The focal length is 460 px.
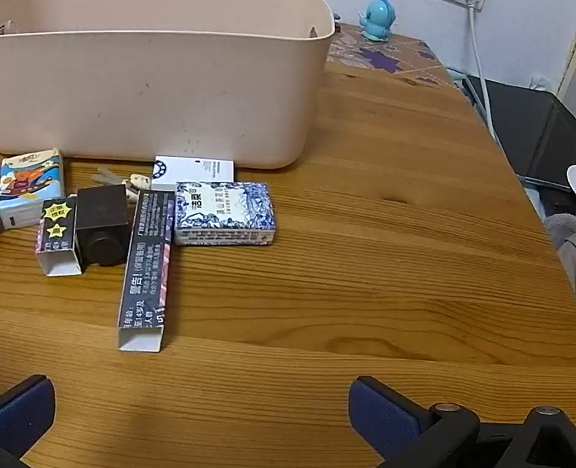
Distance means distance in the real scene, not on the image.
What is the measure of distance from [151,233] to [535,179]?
518mm

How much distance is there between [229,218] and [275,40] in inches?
4.70

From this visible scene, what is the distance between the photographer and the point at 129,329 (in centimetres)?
22.5

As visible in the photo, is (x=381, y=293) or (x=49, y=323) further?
(x=381, y=293)

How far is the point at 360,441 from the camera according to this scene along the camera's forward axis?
22.2cm

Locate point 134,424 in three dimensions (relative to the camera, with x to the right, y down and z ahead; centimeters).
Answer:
(-7.4, 9.5, 20.5)

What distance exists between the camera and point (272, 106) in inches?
12.40

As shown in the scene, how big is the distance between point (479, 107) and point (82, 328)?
0.673 meters

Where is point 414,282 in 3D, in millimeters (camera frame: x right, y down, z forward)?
(89, 32, 312)

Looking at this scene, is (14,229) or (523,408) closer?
(523,408)

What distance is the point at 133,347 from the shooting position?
0.763 feet

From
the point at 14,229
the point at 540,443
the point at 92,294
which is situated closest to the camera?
the point at 540,443

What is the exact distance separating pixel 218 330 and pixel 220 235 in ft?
0.215

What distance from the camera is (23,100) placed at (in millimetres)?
291

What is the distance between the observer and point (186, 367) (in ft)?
0.772

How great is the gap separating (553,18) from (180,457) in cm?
92.6

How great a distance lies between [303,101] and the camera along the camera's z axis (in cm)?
32.2

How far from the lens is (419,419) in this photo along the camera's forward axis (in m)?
0.096

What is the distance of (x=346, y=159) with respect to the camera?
40.9cm

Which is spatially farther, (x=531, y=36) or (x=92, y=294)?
(x=531, y=36)

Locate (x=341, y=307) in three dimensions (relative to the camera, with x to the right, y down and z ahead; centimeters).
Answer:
(3.4, 4.5, 28.5)

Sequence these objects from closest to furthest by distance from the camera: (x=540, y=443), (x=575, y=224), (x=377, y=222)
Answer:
(x=540, y=443) → (x=377, y=222) → (x=575, y=224)

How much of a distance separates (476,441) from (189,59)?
270mm
